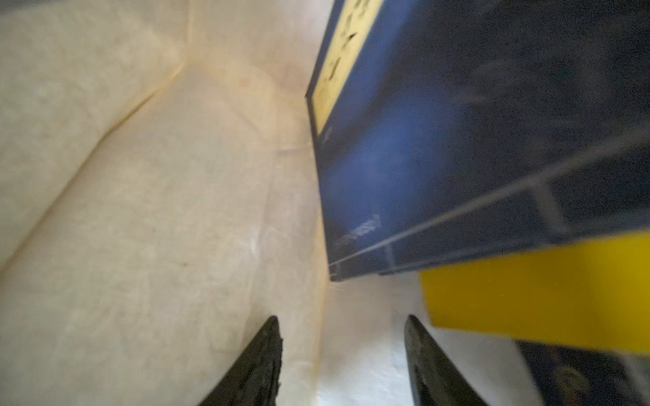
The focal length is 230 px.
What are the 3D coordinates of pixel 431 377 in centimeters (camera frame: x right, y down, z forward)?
(2.9, 5.0, 6.8)

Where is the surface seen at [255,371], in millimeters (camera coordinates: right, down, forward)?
(-24, 49, 68)

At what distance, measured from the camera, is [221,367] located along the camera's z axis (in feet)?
0.31

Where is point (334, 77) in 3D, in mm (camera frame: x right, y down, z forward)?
(0, -56, 113)

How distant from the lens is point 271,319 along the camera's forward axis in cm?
8.8

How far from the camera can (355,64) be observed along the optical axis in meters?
0.10

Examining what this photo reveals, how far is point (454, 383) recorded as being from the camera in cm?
6.3

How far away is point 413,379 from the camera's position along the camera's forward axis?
8.3 cm

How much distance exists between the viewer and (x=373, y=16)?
0.276 feet

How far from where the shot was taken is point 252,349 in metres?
0.07

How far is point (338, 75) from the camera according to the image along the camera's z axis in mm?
110

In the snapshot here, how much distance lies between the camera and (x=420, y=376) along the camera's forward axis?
0.252ft

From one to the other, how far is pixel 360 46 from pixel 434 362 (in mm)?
109
